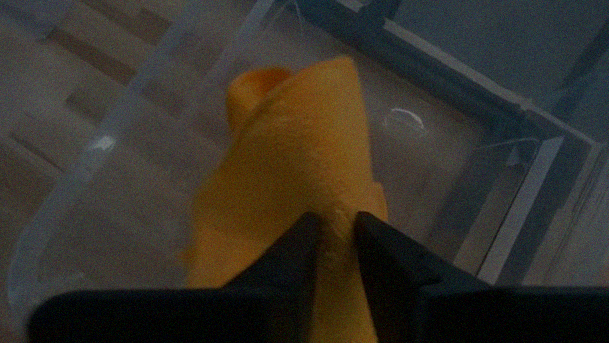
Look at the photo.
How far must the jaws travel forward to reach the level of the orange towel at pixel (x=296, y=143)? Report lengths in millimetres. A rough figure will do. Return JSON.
{"value_mm": 12}
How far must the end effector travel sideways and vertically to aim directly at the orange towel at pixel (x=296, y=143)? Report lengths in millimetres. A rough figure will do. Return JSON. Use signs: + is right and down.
{"right_mm": -16, "down_mm": -26}
